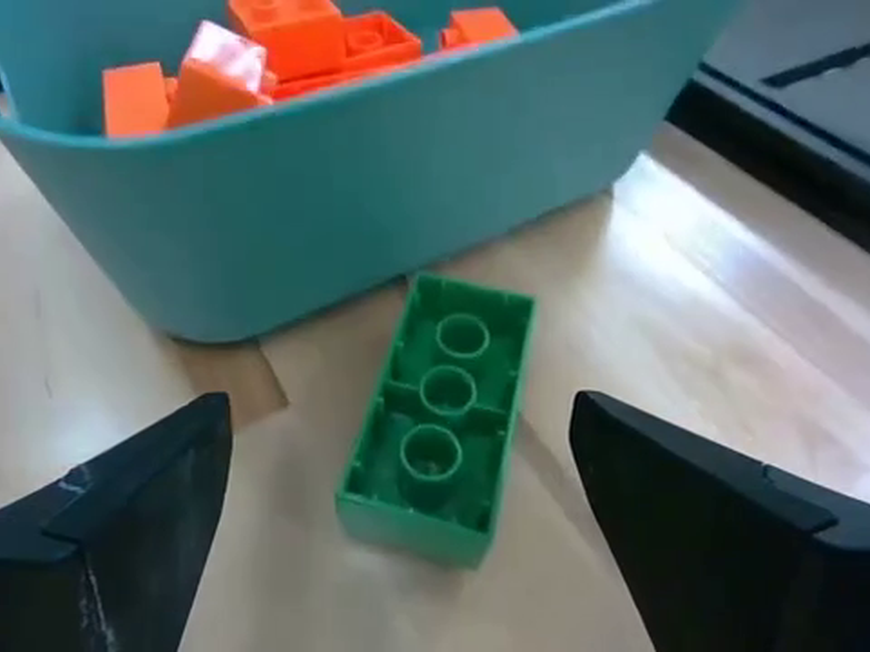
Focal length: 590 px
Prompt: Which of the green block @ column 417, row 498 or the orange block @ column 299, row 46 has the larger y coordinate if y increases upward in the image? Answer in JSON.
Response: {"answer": "the orange block"}

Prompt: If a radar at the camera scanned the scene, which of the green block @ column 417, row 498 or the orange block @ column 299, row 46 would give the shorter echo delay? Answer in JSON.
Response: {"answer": "the green block"}

